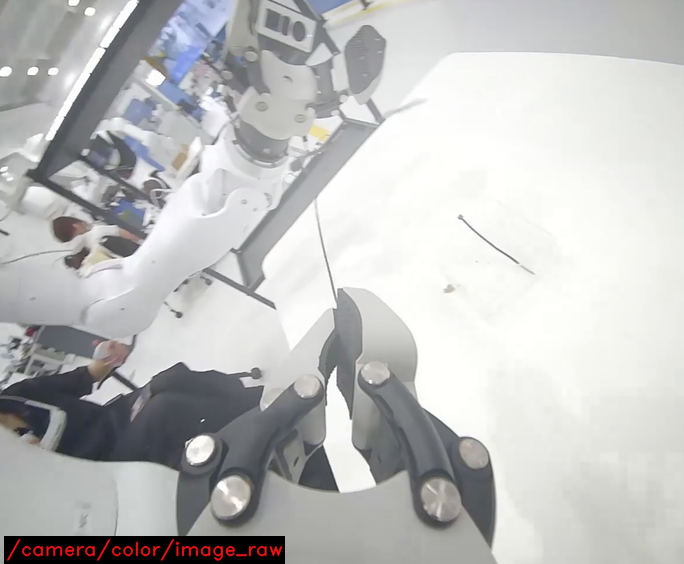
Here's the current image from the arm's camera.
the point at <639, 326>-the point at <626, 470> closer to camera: the point at <626, 470>
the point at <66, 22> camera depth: 322 centimeters
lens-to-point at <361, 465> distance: 30 centimeters
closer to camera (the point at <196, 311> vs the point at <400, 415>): the point at <400, 415>
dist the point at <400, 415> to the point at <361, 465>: 28 centimeters
